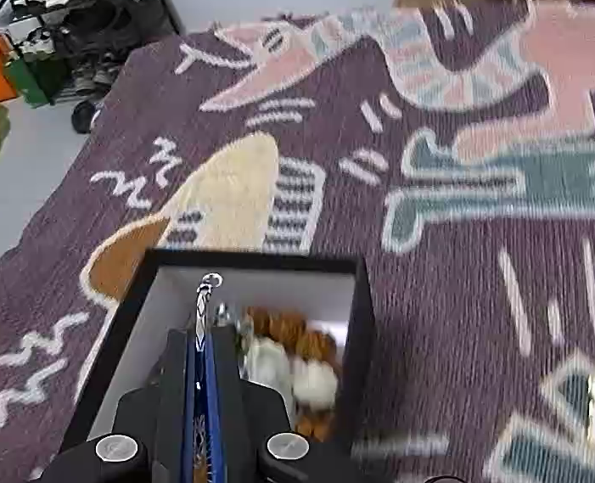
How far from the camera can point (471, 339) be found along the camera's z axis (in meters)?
0.241

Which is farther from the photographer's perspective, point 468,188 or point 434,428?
point 468,188

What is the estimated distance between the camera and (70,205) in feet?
1.171

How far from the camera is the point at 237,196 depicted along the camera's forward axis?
1.096 ft

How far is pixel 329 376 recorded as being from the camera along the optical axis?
20.4 centimetres

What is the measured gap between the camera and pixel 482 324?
0.802ft

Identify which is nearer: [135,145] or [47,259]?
[47,259]

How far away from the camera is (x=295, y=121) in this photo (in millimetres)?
371

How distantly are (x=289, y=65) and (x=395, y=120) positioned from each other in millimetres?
113

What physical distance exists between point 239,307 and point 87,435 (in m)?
0.095

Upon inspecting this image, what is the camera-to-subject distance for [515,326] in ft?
0.785

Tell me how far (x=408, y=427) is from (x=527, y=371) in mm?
61

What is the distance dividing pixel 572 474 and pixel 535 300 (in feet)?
0.294

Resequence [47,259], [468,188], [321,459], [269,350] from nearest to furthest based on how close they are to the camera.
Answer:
[321,459] → [269,350] → [468,188] → [47,259]

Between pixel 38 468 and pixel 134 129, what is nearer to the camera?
pixel 38 468

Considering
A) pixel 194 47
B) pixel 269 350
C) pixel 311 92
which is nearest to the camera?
pixel 269 350

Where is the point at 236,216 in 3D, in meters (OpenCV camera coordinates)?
(-0.038, -0.016, 0.325)

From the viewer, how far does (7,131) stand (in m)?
1.976

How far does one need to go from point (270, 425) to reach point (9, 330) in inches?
10.46

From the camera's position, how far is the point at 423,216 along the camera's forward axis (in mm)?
293

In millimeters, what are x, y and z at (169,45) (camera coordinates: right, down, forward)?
(-115, -182, 451)

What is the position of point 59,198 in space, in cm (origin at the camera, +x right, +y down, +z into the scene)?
(-17.8, -3.2, 36.5)

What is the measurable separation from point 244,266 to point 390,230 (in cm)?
9.8
